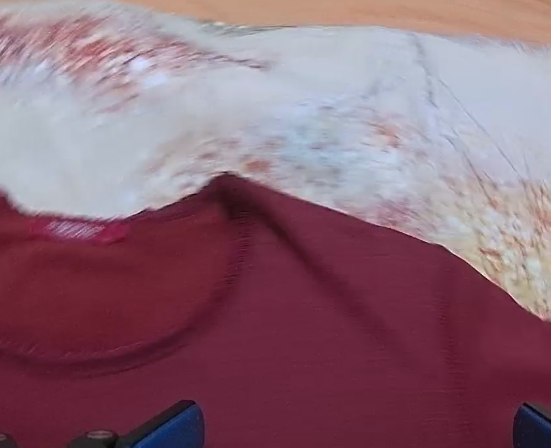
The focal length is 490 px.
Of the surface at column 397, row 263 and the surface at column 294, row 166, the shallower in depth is the surface at column 397, row 263.
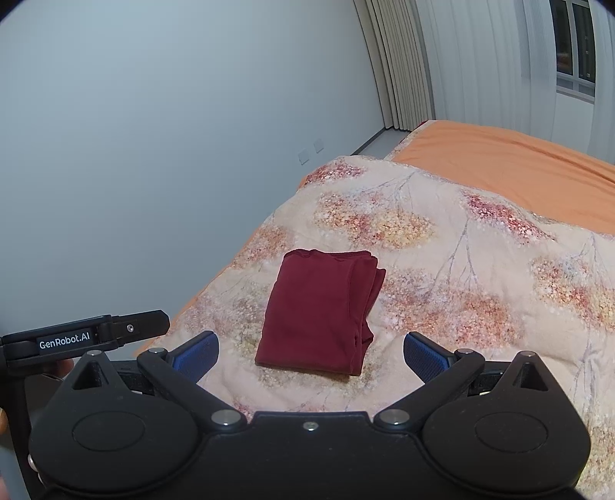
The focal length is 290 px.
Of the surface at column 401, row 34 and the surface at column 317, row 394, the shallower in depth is the surface at column 317, row 394.
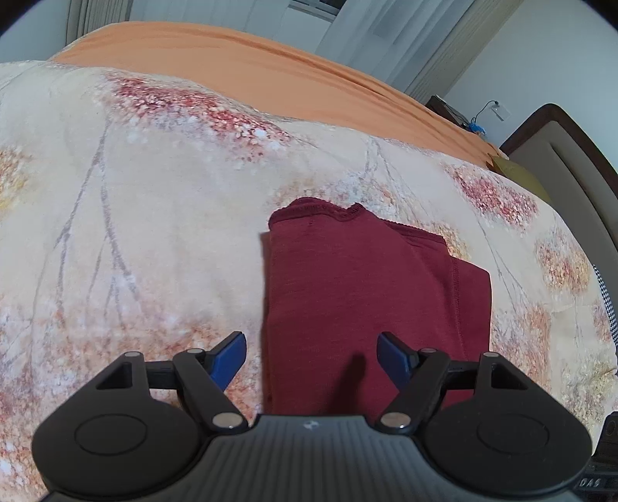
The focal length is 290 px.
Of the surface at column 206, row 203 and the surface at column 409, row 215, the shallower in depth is the surface at column 206, row 203.
